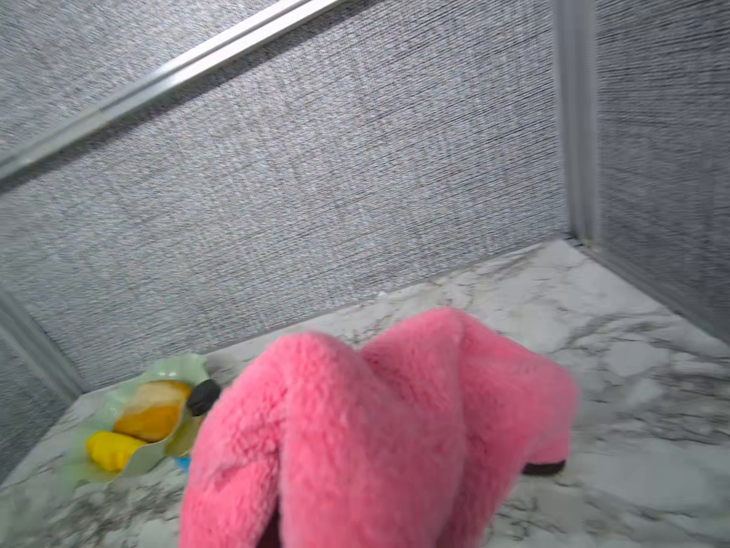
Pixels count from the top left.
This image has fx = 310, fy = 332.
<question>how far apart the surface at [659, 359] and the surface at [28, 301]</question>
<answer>110.3 cm</answer>
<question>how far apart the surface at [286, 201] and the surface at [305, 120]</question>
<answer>13.3 cm</answer>
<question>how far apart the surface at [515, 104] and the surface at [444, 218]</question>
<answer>18.8 cm</answer>
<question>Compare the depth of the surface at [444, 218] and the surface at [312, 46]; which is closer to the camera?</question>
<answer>the surface at [312, 46]</answer>
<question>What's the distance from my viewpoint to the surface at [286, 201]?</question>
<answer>55.0 cm</answer>
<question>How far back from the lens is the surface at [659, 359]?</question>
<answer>34.8 cm</answer>
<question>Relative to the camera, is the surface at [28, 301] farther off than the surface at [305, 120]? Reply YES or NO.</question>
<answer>YES</answer>
